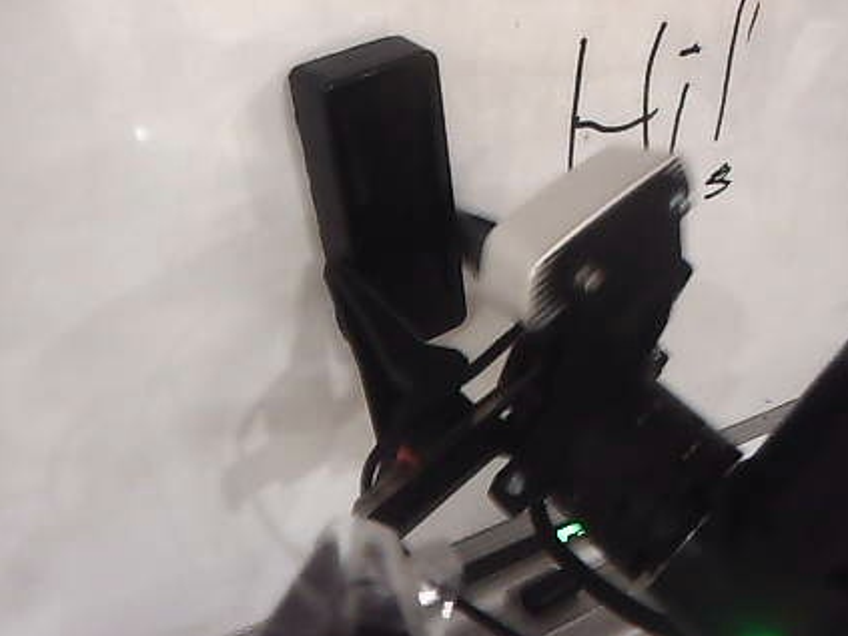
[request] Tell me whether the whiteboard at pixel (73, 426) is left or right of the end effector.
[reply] left
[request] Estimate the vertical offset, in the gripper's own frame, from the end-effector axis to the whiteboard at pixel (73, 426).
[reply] Down 15.9 centimeters
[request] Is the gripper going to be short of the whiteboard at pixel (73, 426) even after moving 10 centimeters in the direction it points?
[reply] Yes
